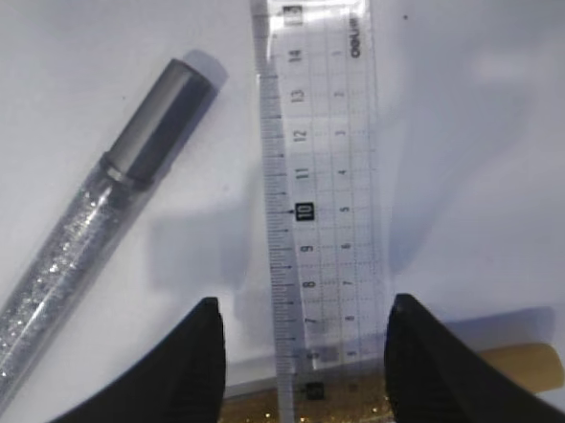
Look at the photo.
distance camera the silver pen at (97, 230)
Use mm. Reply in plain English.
The distance between the lens and the silver pen at (97, 230) is 119 millimeters.
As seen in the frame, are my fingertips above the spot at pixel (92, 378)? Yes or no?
Yes.
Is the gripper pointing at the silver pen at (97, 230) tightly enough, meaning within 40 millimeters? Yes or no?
no
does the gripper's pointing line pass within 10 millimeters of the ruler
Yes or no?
no
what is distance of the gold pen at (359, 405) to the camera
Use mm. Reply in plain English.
In camera coordinates, the gold pen at (359, 405) has a depth of 133 millimeters.
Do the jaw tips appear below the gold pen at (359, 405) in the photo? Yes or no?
No.
